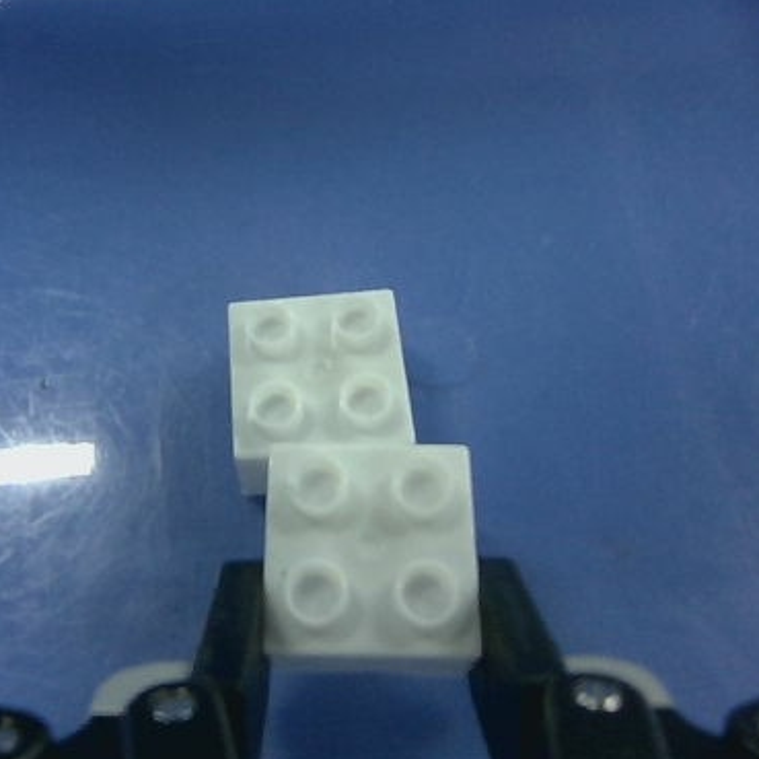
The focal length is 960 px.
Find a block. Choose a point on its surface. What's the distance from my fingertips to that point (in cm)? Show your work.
Where the fingertips would meet: at (364, 620), depth ~ 16.0 cm
Block: at (369, 568), depth ~ 14.3 cm
Forward = object depth - fingertip depth = 14.3 - 16.0 = -1.7 cm
Right of the fingertips ~ -0.1 cm
Down from the fingertips ~ -1.4 cm
Total distance = sqrt(forward**2 + right**2 + down**2) = sqrt((-1.7)**2 + (-0.1)**2 + (-1.4)**2) = 2.2 cm
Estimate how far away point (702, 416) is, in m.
0.188
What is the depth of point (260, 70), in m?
0.242
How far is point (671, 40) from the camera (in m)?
0.241
